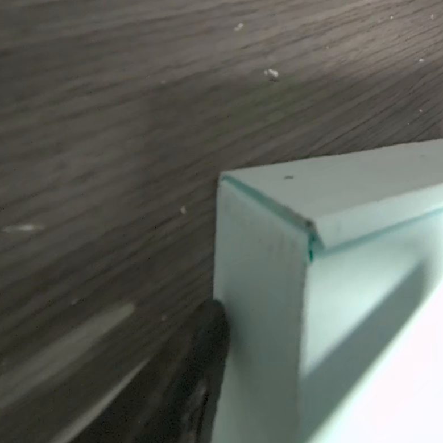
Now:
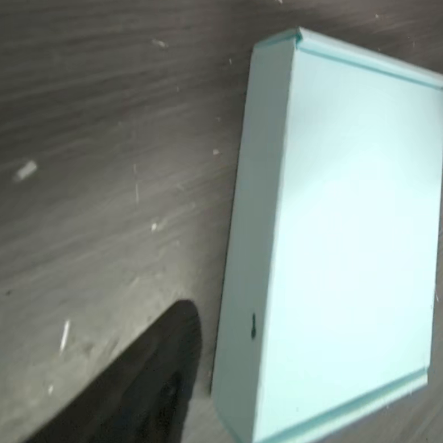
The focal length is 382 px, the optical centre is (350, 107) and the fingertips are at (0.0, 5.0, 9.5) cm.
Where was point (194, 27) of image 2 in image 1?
[104, 169]
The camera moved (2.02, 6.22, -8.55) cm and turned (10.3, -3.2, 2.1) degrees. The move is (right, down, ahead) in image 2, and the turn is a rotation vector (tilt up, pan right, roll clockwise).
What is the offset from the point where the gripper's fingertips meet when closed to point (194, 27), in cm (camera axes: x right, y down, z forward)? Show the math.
Match in image 1: (104, 169)
Lens distortion: small
Without the rotation = (104, 169) rotated by (-10.3, 3.2, -2.1) degrees = (126, 248)
Shift in y = 248 - 27 = 221 px
Pixels from centre = 248 - 107 = 141 px
Depth = (focal length * move down - pixels from centre * move ahead) / shift = (382 * 6.22 - 141 * (-8.55)) / 221 = (2376.04 - (-1205.55)) / 221 = 3581.59 / 221 = 16.2 cm
Right of the camera ~ -6.6 cm
Down from the camera ~ -3.2 cm
Offset = (right, down, depth) - fingertips = (-6.6, -3.2, 16.2) - (0.0, 5.0, 9.5) = (-6.6, -8.2, 6.7) cm
Between the fingers? no
